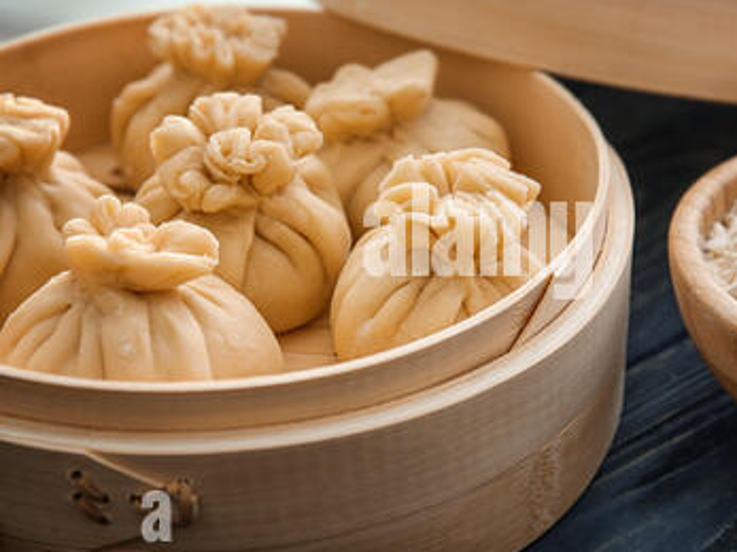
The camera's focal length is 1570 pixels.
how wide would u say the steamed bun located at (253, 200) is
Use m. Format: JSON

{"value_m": 0.065}

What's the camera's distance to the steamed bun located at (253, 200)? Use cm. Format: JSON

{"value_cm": 42.6}

